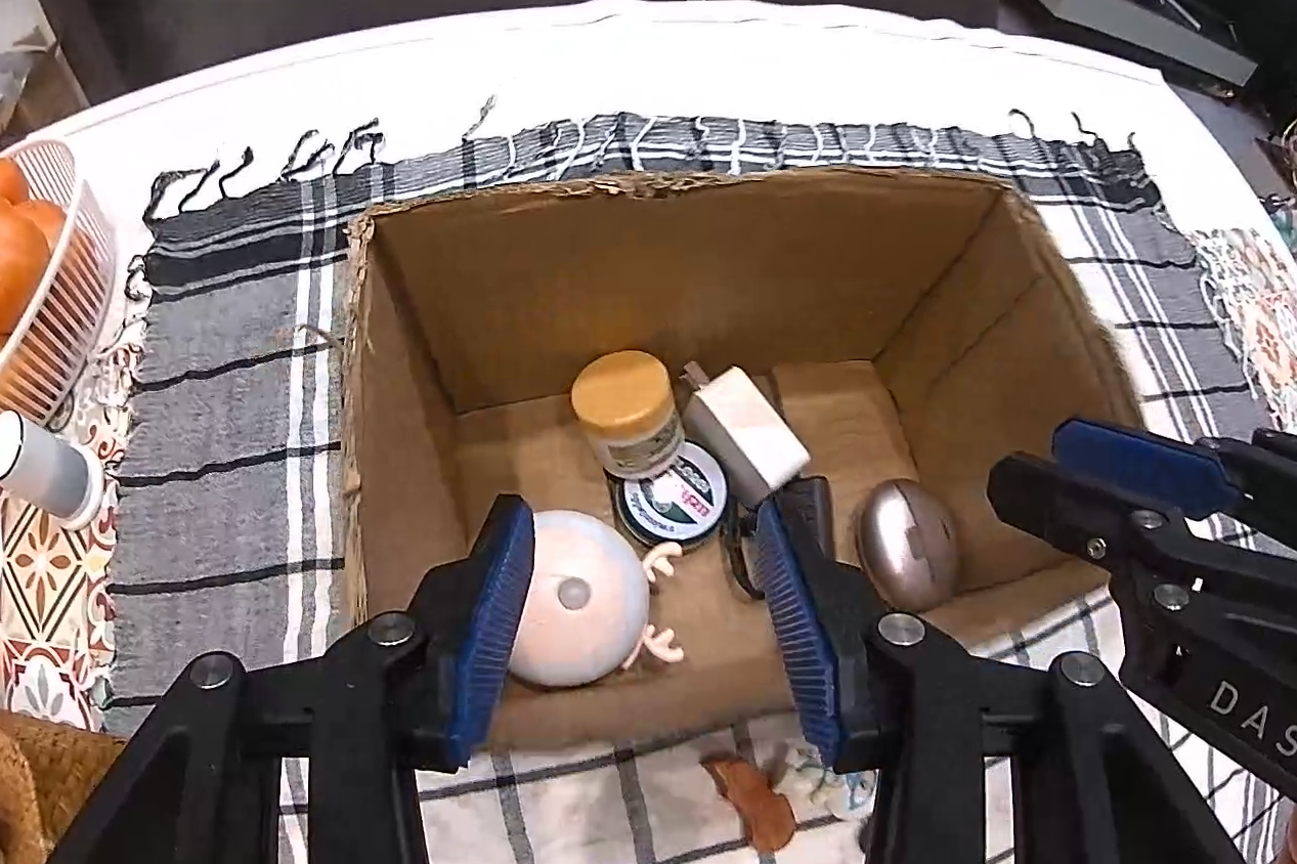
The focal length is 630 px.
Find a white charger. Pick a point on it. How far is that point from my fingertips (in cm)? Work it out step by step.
Where the fingertips would meet: at (643, 517), depth ≈ 13.1 cm
White charger: at (745, 428), depth ≈ 25.5 cm
Ahead = object depth − fingertip depth = 25.5 − 13.1 = 12.4 cm
Right of the fingertips ≈ 4.1 cm
Down from the fingertips ≈ -0.4 cm
Total distance = √(ahead² + right² + down²) = √(12.4² + 4.1² + (-0.4)²) = 13.1 cm
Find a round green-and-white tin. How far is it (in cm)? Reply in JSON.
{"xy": [676, 505], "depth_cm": 26.3}
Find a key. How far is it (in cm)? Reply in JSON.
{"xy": [755, 789], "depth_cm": 21.6}
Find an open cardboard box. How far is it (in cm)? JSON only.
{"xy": [684, 252], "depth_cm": 21.2}
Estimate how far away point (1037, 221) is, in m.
0.197
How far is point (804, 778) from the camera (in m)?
0.211
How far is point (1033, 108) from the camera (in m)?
0.495
